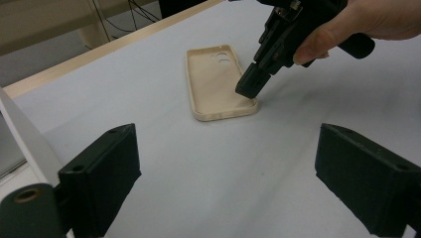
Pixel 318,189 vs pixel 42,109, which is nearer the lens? pixel 318,189
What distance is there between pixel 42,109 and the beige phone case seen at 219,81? 25.1 cm
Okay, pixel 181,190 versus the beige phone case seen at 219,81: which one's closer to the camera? pixel 181,190
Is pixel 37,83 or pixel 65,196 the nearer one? pixel 65,196
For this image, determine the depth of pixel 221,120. 26.3 cm
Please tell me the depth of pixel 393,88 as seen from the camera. 28.7 cm
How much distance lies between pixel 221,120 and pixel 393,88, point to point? 23.8 cm
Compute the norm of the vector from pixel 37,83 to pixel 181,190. 37.0 cm
